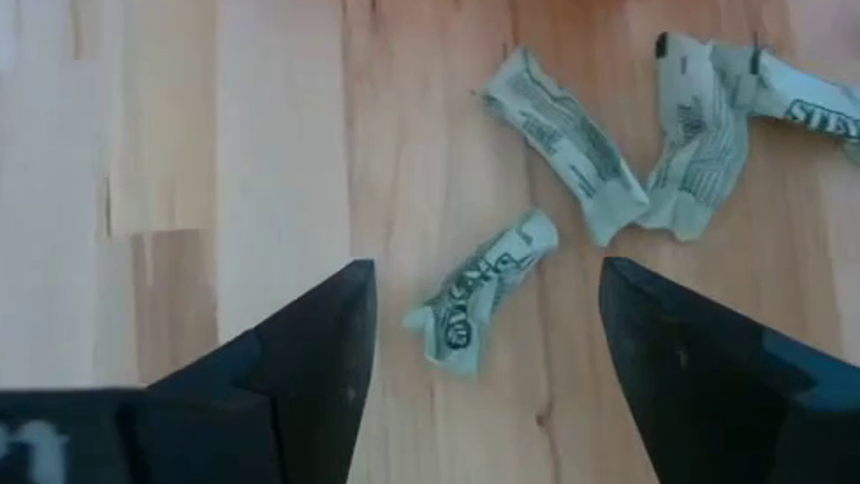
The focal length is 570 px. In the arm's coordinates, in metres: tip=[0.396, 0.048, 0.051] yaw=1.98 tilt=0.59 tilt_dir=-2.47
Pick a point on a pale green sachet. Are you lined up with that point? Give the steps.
Pale green sachet: pixel (451, 319)
Where the gripper would land: (509, 291)
Error right in the picture: about -0.016 m
Error up in the picture: about -0.007 m
Picture right, in the arm's axes = (cos(yaw), sin(yaw)) = (cos(1.98), sin(1.98)) = (-0.398, 0.917)
Picture up, in the arm's axes = (-sin(yaw), cos(yaw)) = (-0.917, -0.398)
Move = error right * picture right + error up * picture up = -0.016 * (-0.398, 0.917) + (-0.007) * (-0.917, -0.398) = (0.013, -0.012) m
Target = tip + move = (0.396, 0.048) + (0.013, -0.012) = (0.409, 0.036) m
Distance to move = sqrt(0.013^2 + (-0.012)^2) = 0.018 m
Lined up (within 0.02 m)? 0.018 < 0.02, so yes
